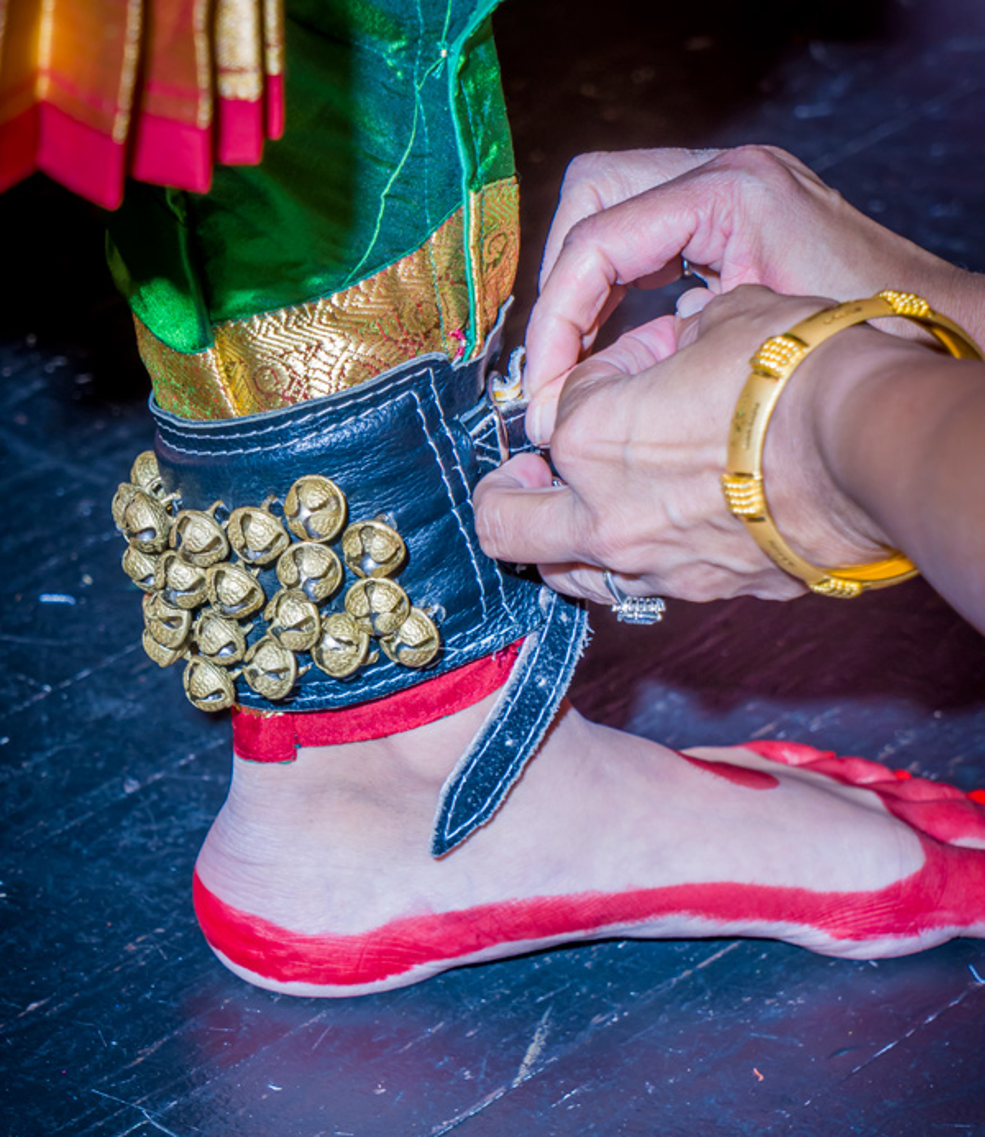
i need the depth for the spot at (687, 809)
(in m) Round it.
Roughly 0.64 meters.
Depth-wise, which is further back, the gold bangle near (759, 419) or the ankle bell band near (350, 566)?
the ankle bell band
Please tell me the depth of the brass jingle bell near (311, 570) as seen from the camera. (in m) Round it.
Maybe 0.56 meters.
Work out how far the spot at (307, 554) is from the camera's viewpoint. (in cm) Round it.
56 centimeters, roughly.
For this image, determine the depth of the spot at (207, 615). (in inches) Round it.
23 inches or so.
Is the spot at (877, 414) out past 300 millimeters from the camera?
Yes.
